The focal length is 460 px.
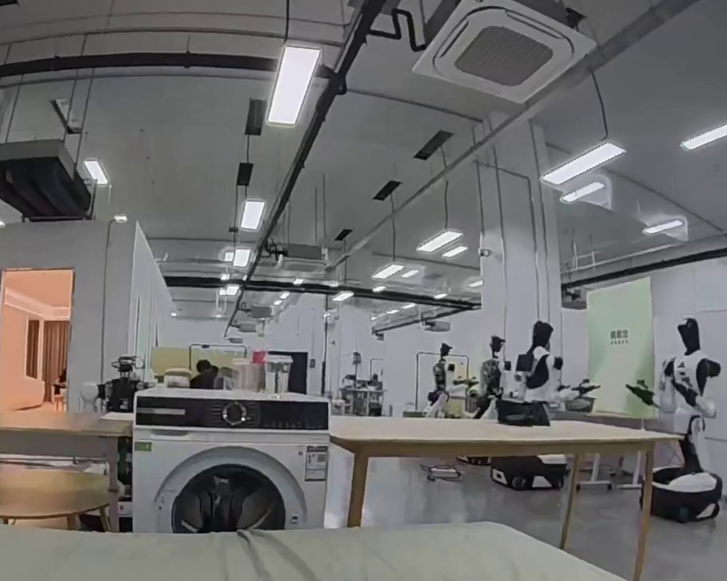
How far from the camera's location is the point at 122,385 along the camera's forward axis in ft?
7.701

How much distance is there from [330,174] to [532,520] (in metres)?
7.953

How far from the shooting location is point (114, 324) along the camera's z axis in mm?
5489

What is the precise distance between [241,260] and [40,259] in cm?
420.9

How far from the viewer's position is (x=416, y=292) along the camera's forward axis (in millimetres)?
9400

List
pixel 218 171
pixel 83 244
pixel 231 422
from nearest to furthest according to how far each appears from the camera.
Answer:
1. pixel 231 422
2. pixel 83 244
3. pixel 218 171

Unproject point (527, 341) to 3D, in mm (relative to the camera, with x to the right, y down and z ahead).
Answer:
(2431, 642, 6556)

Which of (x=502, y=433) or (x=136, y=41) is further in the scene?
(x=136, y=41)

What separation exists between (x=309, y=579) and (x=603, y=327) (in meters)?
5.184

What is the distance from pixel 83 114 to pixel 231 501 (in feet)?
23.375

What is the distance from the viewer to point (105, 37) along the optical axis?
14.727ft

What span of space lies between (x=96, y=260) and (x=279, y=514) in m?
5.584

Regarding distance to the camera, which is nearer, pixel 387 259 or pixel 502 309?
pixel 502 309

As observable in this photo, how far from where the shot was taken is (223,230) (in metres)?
9.158

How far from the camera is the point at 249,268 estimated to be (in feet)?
27.657

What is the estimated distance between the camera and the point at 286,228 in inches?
379.77

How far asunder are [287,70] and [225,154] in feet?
16.910

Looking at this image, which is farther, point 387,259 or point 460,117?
point 387,259

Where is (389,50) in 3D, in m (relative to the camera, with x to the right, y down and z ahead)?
(0.500, -3.179, 5.695)

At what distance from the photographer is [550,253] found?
6.946 meters

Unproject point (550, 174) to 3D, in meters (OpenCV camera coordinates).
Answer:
(2.285, -1.472, 5.331)

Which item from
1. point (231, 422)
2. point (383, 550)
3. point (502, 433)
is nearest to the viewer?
point (383, 550)

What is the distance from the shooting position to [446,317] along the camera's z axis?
9163 millimetres
